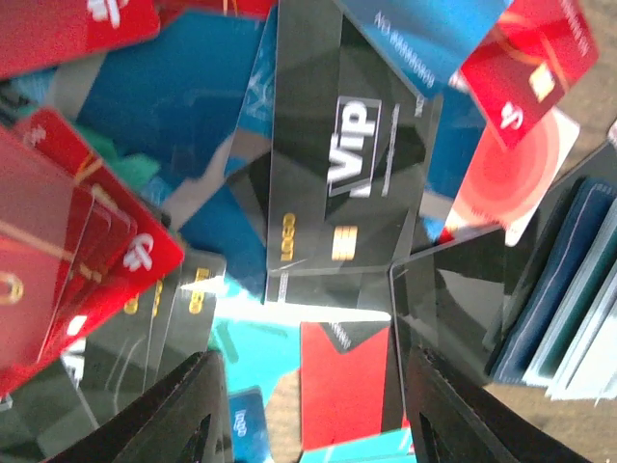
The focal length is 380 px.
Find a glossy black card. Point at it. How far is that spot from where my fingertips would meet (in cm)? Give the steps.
Where the fingertips would meet: pixel (314, 372), depth ≈ 9.5 cm
Glossy black card: pixel (354, 134), depth ≈ 12.3 cm
Forward = object depth − fingertip depth = 12.3 − 9.5 = 2.8 cm
Right of the fingertips ≈ 1.3 cm
Down from the fingertips ≈ -6.7 cm
Total distance = √(forward² + right² + down²) = √(2.8² + 1.3² + (-6.7)²) = 7.4 cm
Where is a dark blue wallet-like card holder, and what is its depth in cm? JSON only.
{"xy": [594, 198], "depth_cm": 16.2}
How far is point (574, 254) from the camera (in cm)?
16.7
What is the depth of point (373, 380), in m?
0.162
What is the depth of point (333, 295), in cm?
14.1
